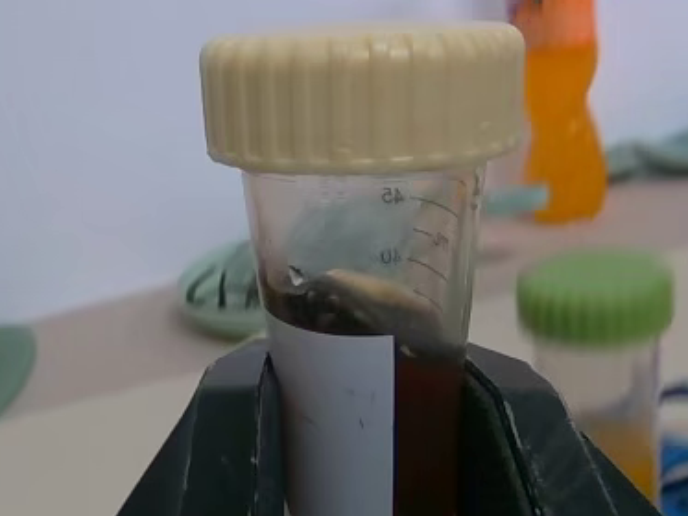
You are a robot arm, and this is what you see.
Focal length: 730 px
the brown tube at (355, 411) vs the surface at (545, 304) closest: brown tube at (355, 411)
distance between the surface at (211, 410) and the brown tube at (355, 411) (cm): 1.5
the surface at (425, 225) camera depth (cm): 7.3
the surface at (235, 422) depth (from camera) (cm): 7.4
